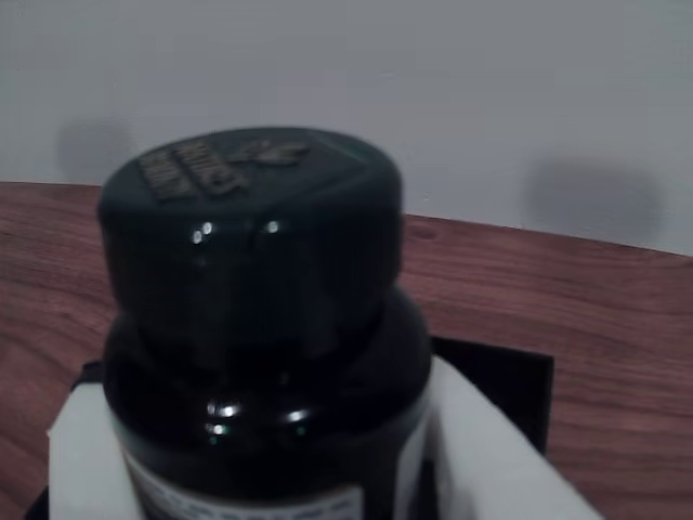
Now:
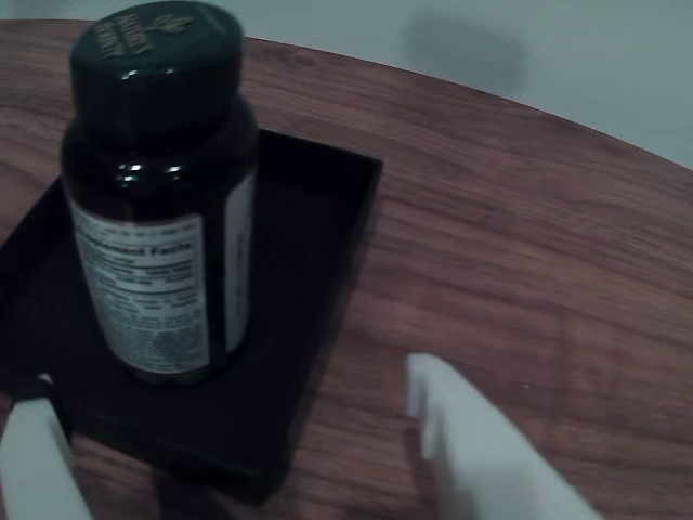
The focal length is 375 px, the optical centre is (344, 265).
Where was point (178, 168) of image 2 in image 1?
moved
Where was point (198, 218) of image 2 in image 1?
moved
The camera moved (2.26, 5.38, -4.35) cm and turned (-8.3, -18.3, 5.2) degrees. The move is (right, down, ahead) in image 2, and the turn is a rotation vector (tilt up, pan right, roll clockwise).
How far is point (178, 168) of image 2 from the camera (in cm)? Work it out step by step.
Match in image 1: it moved, so can't triangulate
Estimated depth ≈ 12.0 cm
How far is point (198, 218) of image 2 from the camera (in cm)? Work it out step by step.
Match in image 1: it moved, so can't triangulate
Estimated depth ≈ 13.0 cm
